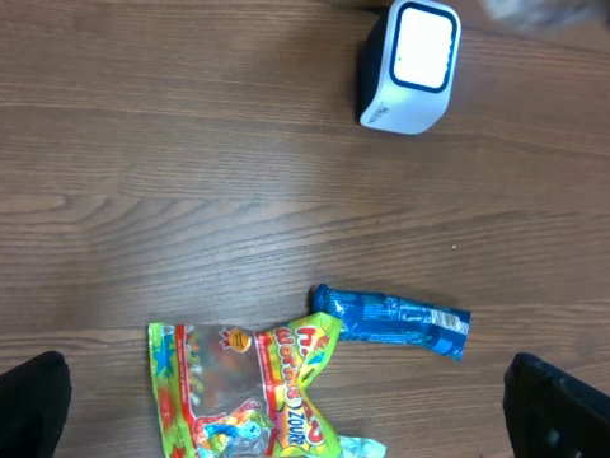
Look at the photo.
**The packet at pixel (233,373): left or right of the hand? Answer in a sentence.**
With respect to the fingers, the packet at pixel (233,373) is located on the left.

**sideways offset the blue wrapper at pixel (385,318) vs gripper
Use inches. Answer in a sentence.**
For the fingers to line up with the blue wrapper at pixel (385,318), the hand should shift 4.2 inches to the right.

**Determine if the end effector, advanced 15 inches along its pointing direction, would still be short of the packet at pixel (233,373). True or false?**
false

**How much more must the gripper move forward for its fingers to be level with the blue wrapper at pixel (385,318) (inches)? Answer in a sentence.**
Depth-wise, along the approach, the blue wrapper at pixel (385,318) lies in front of the fingers by 10.5 inches.

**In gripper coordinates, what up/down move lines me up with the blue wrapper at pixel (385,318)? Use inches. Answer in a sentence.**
The gripper's vertical error to the blue wrapper at pixel (385,318), expressed in its own frame, is 7.6 inches down.

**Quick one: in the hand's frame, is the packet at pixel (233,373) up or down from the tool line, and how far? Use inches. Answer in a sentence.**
The up/down move of the end effector in its own frame that lines it up with the packet at pixel (233,373) is 7.9 inches down.

